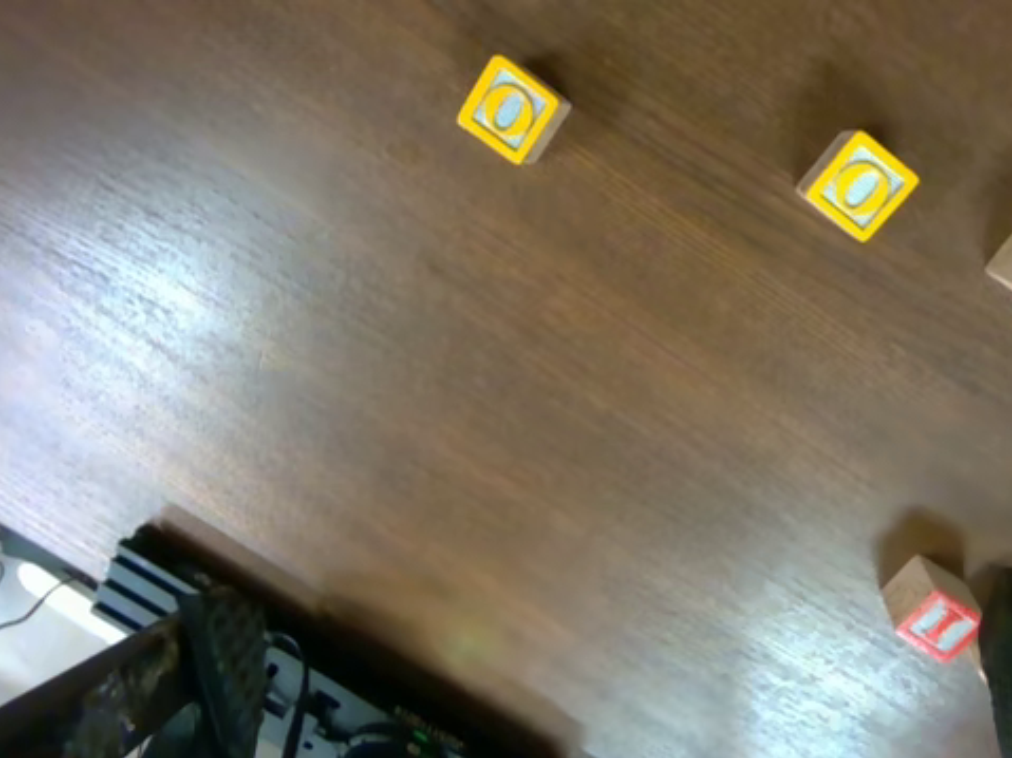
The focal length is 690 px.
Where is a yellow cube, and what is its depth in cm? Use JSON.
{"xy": [512, 112], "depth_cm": 26.3}
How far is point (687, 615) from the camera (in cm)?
36.4
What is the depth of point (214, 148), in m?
0.32
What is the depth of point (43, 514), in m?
0.40
